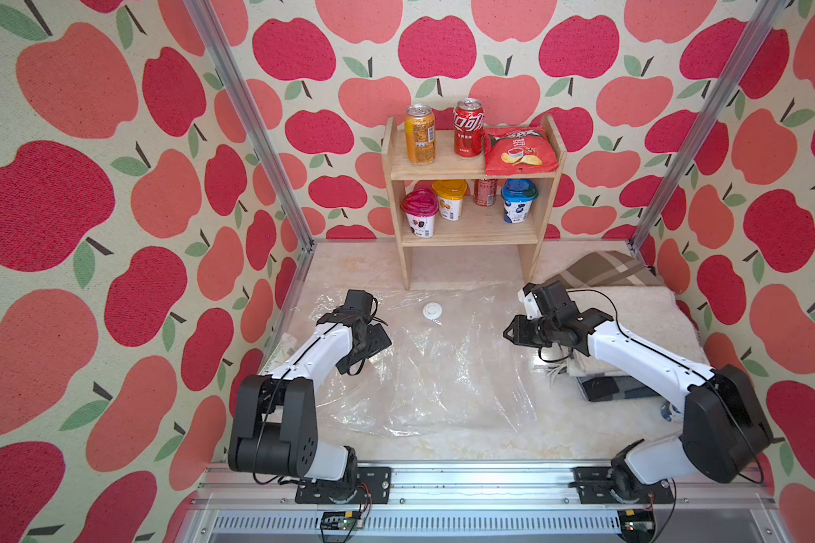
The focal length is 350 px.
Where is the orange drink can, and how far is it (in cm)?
(419, 119), 71.4 cm
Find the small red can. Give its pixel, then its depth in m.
(485, 191), 0.980 m
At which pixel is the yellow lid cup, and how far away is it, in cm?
(450, 194), 92.4 cm
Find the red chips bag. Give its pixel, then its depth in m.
(507, 151), 0.762 m
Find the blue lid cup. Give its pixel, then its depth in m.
(518, 195), 0.914 m
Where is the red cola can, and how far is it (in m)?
(468, 116), 0.731 m
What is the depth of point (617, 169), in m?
1.06
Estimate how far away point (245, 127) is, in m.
0.91
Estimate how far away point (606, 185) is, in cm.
111.1
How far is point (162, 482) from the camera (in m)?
0.66
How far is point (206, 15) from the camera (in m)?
0.73
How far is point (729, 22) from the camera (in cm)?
76.8
